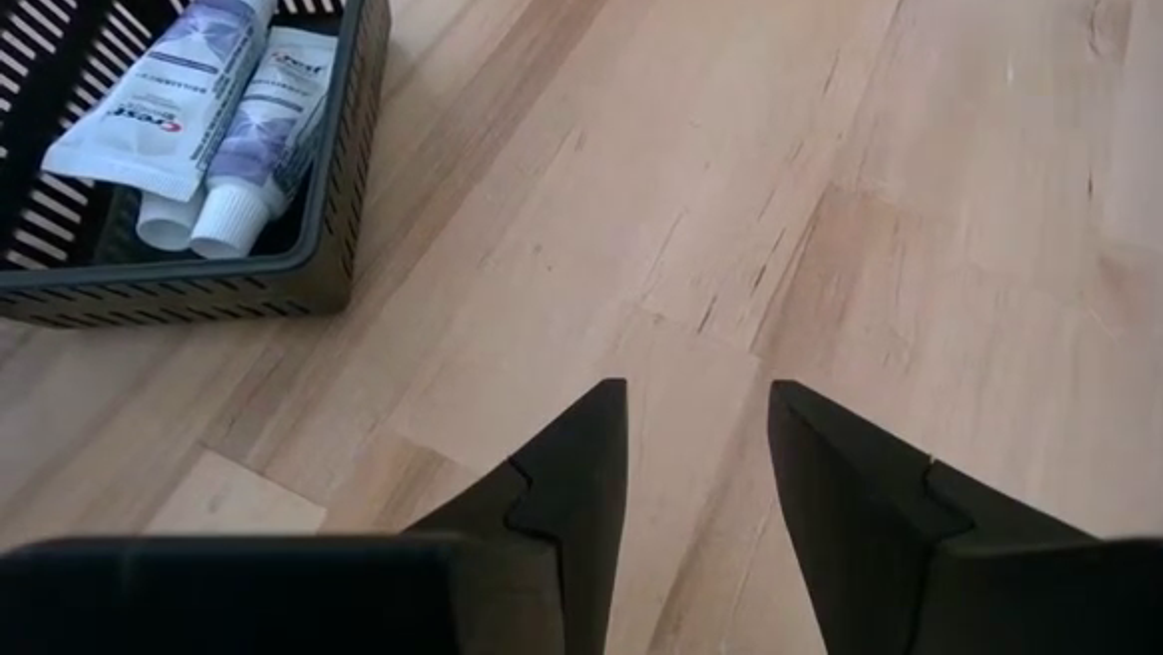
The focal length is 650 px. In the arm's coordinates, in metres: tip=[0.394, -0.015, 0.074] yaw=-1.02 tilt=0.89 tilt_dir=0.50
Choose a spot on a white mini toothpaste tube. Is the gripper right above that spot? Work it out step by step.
White mini toothpaste tube: pixel (140, 144)
Going straight down, the gripper lands at: (666, 517)
Error right in the image ≈ -0.156 m
Error up in the image ≈ 0.096 m
Image right, in the arm's axes = (cos(yaw), sin(yaw)) = (cos(-1.02), sin(-1.02)) = (0.523, -0.852)
Image up, in the arm's axes = (-sin(yaw), cos(yaw)) = (0.852, 0.523)
Move = error right * image right + error up * image up = -0.156 * (0.523, -0.852) + 0.096 * (0.852, 0.523) = (0.000, 0.183) m
Target = tip + move = (0.394, -0.015) + (0.000, 0.183) = (0.394, 0.168) m
Distance to move = sqrt(0.000^2 + 0.183^2) = 0.183 m
Lined up (within 0.02 m)? 0.183 >= 0.02, so no
